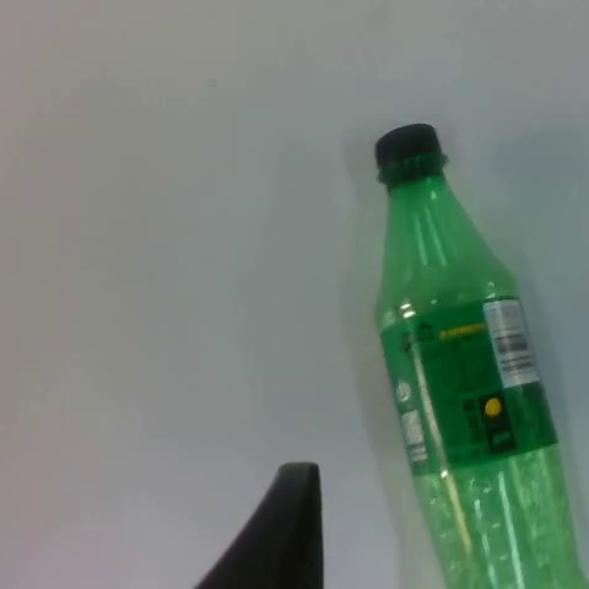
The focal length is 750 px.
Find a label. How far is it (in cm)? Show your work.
Position in the image: (470, 395)
Opposite edges: (450, 308), (485, 461)
Apparent span = √((485 - 450)² + (461 - 308)²) = 157 px
Real span ≈ 5.8 cm
Depth = focal length · real span / apparent span = 750 · 5.8 / 157 = 27.7 cm
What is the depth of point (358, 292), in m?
0.347
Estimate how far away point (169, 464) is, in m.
0.332
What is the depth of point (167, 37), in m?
0.372
